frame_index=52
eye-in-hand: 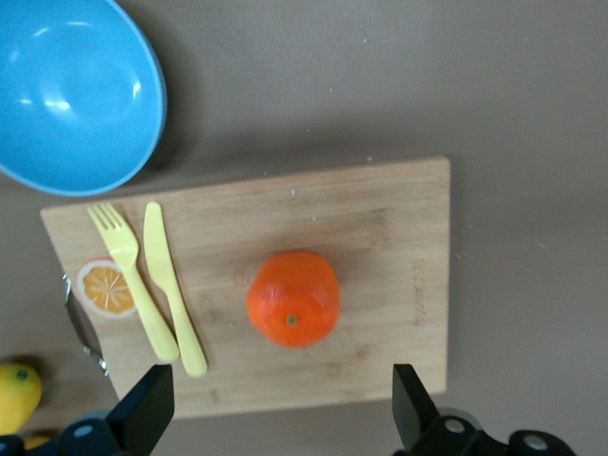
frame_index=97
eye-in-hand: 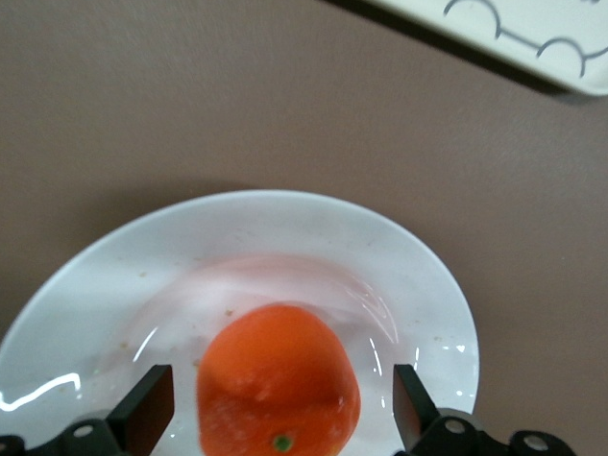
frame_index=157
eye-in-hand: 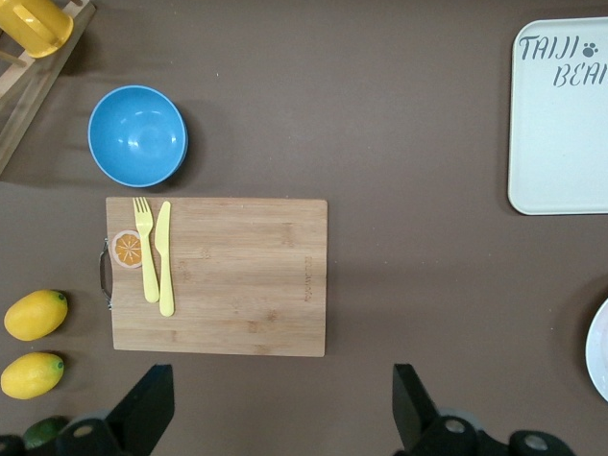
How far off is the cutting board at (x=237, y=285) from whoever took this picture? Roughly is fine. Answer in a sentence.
The depth at the cutting board at (x=237, y=285) is 22 inches.

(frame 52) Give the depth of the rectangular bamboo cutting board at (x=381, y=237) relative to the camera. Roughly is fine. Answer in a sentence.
The rectangular bamboo cutting board at (x=381, y=237) is at a depth of 12 inches.

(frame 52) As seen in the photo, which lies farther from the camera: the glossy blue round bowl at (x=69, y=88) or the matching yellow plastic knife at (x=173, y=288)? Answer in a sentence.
Between the glossy blue round bowl at (x=69, y=88) and the matching yellow plastic knife at (x=173, y=288), the more distant from the lens is the matching yellow plastic knife.

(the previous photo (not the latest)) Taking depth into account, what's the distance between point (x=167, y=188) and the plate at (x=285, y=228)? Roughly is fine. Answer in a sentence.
The 3D distance between point (x=167, y=188) and the plate at (x=285, y=228) comes to 2 inches.

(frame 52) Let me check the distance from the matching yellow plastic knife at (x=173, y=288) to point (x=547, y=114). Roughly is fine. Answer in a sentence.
The matching yellow plastic knife at (x=173, y=288) and point (x=547, y=114) are 13 inches apart.

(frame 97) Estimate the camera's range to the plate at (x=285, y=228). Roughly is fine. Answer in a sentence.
The range from the camera to the plate at (x=285, y=228) is 6 inches.

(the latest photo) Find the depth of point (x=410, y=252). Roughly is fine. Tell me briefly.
The photo places point (x=410, y=252) at a depth of 22 inches.

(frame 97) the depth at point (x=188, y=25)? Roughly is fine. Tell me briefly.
The z-distance from the camera to point (x=188, y=25) is 6 inches.

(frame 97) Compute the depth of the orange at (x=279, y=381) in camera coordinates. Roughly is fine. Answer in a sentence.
The orange at (x=279, y=381) has a depth from the camera of 6 inches.

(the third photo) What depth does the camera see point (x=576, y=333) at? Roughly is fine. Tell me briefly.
The camera sees point (x=576, y=333) at a depth of 22 inches.

